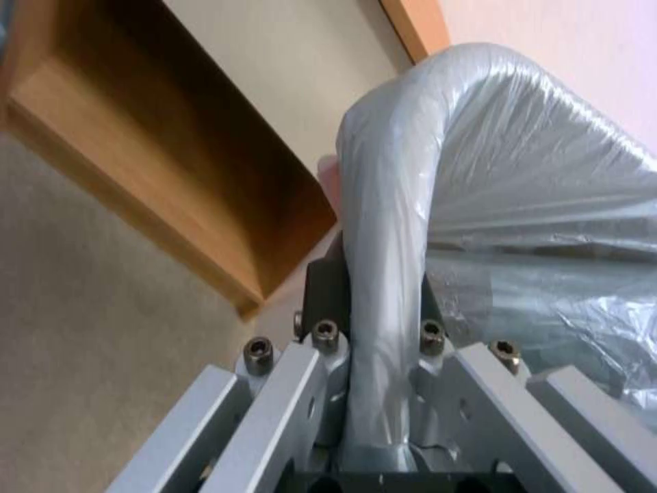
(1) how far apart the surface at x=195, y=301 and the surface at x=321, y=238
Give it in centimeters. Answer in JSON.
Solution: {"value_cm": 21.6}
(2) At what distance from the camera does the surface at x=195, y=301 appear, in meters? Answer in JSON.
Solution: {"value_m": 0.535}
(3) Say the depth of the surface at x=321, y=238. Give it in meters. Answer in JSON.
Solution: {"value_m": 0.524}
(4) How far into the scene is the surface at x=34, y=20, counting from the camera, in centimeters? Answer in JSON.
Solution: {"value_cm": 33.6}
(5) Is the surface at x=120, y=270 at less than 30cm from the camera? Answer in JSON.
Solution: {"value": false}
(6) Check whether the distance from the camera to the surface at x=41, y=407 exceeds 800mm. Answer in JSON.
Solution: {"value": false}
